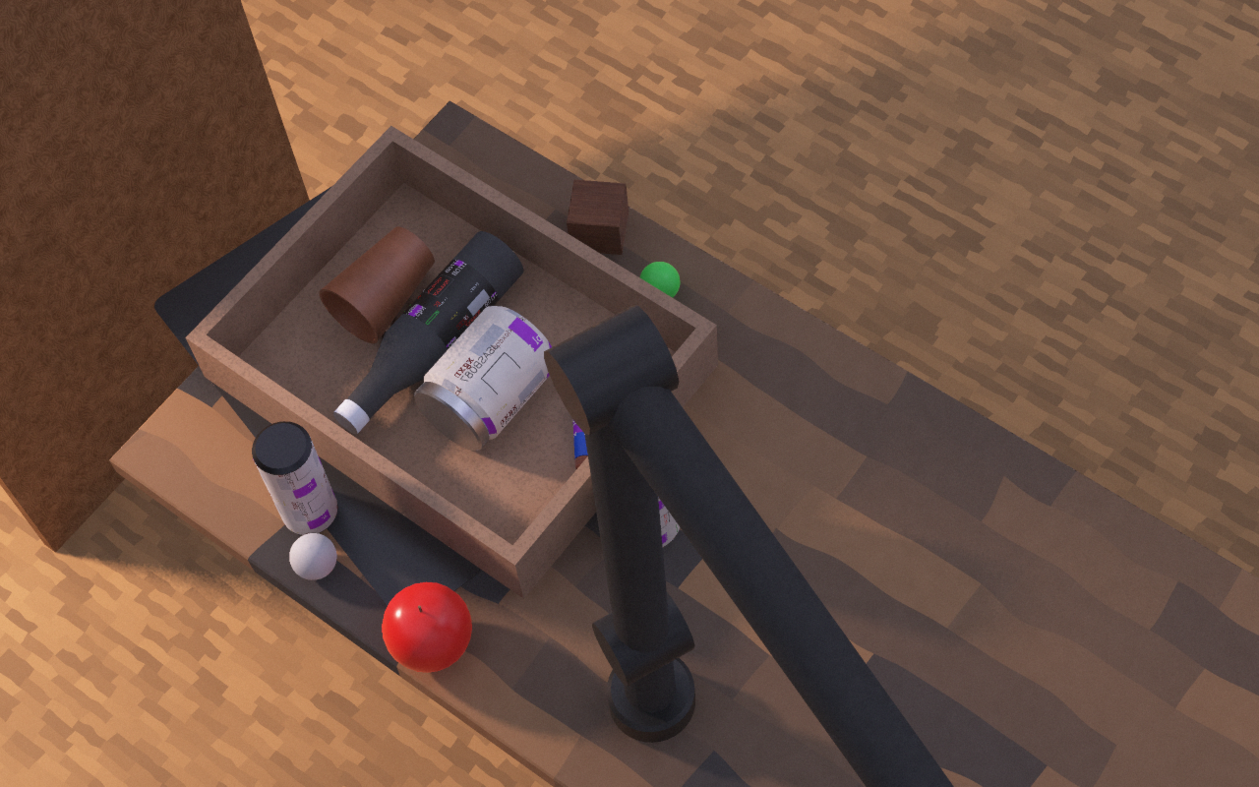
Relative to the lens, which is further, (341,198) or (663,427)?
(341,198)

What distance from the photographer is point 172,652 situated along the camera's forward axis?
250.0cm

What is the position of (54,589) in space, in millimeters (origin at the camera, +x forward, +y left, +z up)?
(2551, 725, -247)

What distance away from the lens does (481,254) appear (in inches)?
76.62

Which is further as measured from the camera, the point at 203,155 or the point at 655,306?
the point at 203,155

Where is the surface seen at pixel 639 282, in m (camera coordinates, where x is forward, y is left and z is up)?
(1.906, -0.010, 0.104)

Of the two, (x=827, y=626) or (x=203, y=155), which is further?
(x=203, y=155)

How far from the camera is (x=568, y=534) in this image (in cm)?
184.5

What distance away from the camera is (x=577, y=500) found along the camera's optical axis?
1818mm

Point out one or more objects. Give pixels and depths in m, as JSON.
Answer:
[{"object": "bottle", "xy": [433, 325], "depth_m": 1.914}, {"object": "cup", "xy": [378, 284], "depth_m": 1.929}]

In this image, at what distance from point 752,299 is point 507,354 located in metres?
0.266

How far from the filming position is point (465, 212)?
2.022 m

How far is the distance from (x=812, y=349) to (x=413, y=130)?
108.9 centimetres

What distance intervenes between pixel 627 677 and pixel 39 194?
949 mm

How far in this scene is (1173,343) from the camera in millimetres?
2629

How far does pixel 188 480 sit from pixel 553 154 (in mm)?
1052

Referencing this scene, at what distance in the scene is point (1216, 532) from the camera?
8.193 feet

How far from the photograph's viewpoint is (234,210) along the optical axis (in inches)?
98.66
